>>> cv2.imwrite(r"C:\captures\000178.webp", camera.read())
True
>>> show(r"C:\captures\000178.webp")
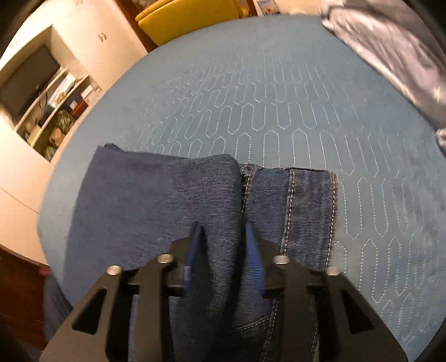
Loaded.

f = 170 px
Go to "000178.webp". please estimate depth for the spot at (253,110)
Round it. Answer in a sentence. That's 26 centimeters.
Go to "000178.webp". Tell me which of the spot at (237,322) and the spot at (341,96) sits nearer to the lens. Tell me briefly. the spot at (237,322)
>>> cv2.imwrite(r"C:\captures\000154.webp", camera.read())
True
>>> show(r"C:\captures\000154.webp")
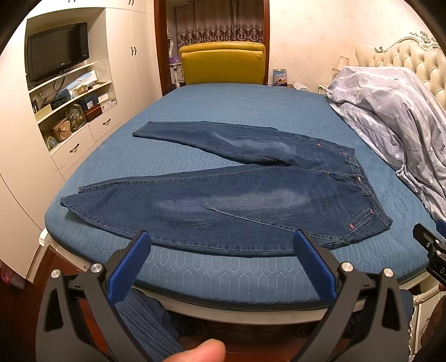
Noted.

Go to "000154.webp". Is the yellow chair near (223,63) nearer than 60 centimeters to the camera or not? no
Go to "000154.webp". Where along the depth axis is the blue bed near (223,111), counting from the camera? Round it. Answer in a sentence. The camera is 91 centimeters from the blue bed near (223,111).
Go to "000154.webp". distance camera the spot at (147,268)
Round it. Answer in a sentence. I'd say 29 centimeters.
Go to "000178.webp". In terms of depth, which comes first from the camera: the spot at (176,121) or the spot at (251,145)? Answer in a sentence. Pretty sure it's the spot at (251,145).
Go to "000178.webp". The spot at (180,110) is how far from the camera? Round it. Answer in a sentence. Its depth is about 33 centimeters.
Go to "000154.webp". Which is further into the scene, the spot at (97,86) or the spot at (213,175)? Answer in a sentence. The farther one is the spot at (97,86).
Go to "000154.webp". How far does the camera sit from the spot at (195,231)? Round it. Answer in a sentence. I'd say 35 centimeters.
